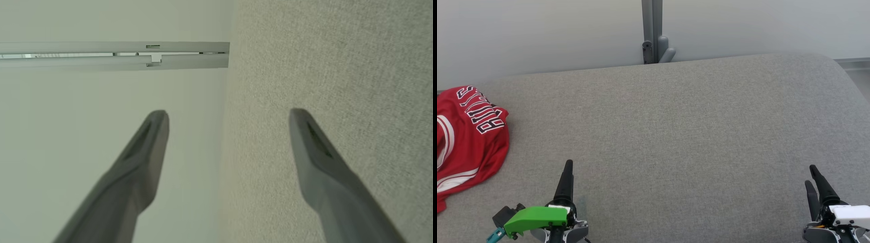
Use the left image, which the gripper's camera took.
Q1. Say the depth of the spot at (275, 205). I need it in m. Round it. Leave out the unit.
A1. 0.30

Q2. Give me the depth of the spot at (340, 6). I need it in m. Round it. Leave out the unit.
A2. 0.18

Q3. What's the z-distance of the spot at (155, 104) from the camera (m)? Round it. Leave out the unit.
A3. 0.85

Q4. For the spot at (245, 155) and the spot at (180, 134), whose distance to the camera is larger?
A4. spot at (180, 134)

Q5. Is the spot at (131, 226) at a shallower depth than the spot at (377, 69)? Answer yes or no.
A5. Yes.

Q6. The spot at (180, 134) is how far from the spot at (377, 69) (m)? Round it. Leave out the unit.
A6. 0.79

